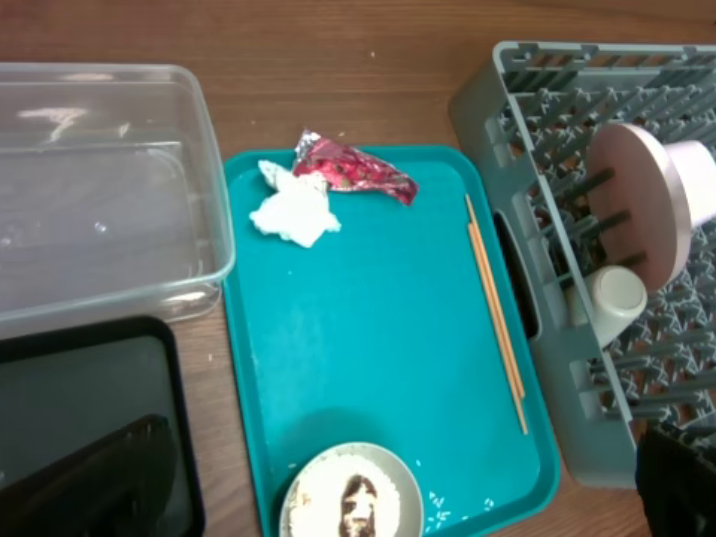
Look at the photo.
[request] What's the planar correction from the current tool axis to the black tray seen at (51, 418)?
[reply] 281 mm left, 199 mm down
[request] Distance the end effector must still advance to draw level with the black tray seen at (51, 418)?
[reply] 216 mm
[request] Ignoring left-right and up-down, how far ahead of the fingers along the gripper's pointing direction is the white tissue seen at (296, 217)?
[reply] 373 mm
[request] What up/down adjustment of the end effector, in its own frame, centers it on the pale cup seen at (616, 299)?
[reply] 163 mm down
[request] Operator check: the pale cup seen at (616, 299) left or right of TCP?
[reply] right
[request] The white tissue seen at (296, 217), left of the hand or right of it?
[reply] left
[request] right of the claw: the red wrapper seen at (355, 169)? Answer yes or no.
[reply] no
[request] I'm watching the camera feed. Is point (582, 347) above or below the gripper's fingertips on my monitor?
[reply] above
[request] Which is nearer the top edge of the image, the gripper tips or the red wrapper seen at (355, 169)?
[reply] the red wrapper seen at (355, 169)
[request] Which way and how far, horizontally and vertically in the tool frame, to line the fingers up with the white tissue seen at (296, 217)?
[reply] 109 mm left, 89 mm down
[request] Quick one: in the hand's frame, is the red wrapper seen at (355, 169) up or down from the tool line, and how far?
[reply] 58 mm down
